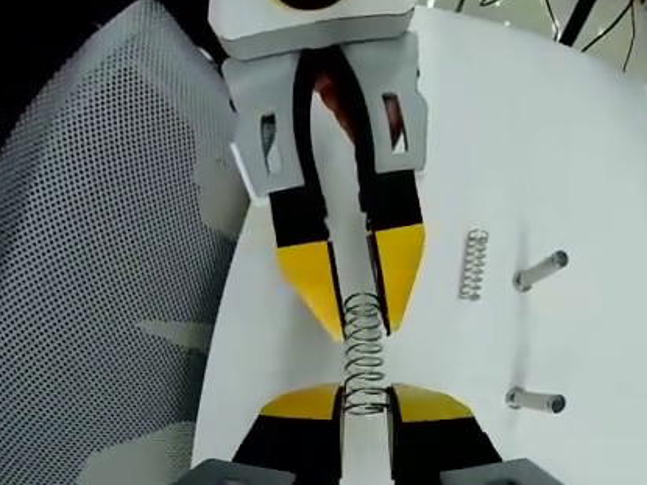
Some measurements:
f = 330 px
> Please report the distance between the lens and the pins at pixel <541, 272>. A rough figure will do. Answer in a sentence.
The photo places the pins at pixel <541, 272> at a depth of 19 cm.
> Estimate how far from the lens the spot at <417, 245> is. A rough figure will do. Answer in a sentence.
The camera is separated from the spot at <417, 245> by 13 cm.
> How far does the camera sit from the spot at <325, 396>? A rough figure will do. Answer in a sentence.
As far as I can tell, the spot at <325, 396> is 10 cm from the camera.
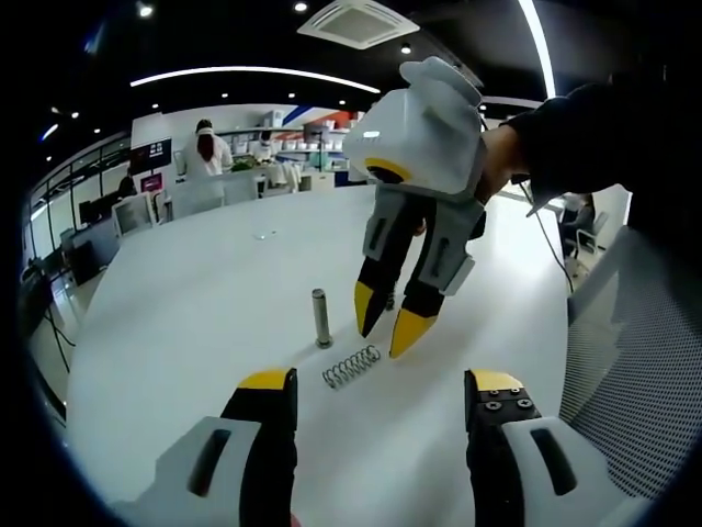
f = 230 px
> Please report the distance between the lens and the spot at <338, 381>. A rough figure will do. Answer in a sentence.
The photo places the spot at <338, 381> at a depth of 17 cm.
> Estimate how far from the lens the small steel spring at pixel <351, 366> is. A rough figure will do. Answer in a sentence.
The camera is separated from the small steel spring at pixel <351, 366> by 19 cm.
> How far does the camera sit from the spot at <324, 182>? A rough figure will do. Answer in a sentence.
As far as I can tell, the spot at <324, 182> is 267 cm from the camera.
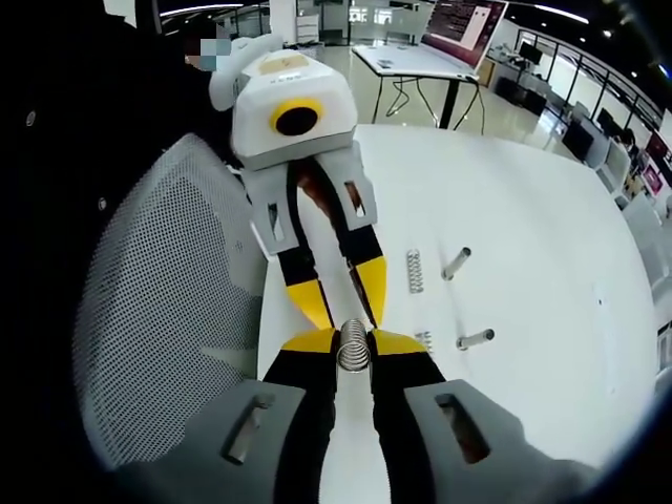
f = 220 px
> Please report the distance between the lens and the pin at pixel <457, 264>. A rough figure will do. Answer in a sentence.
The photo places the pin at pixel <457, 264> at a depth of 23 cm.
> Estimate how far from the lens the spot at <193, 390> is. A rough figure will do. Answer in a sentence.
The camera is separated from the spot at <193, 390> by 15 cm.
> How far does the camera sit from the spot at <462, 252>? A rough figure will do. Answer in a sentence.
As far as I can tell, the spot at <462, 252> is 22 cm from the camera.
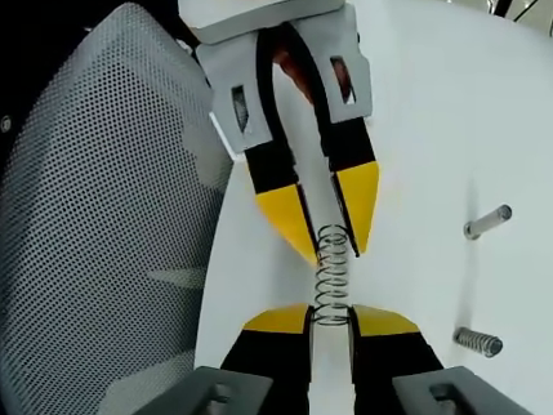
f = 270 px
> Please report the distance between the lens and the spot at <209, 294>. A rough figure will do. Answer in a sentence.
The photo places the spot at <209, 294> at a depth of 22 cm.
> Estimate how far from the lens the spot at <395, 251> is. A rough figure will do. Answer in a sentence.
The camera is separated from the spot at <395, 251> by 20 cm.
> How far does the camera sit from the spot at <441, 137>? A rough figure will do. Answer in a sentence.
As far as I can tell, the spot at <441, 137> is 23 cm from the camera.
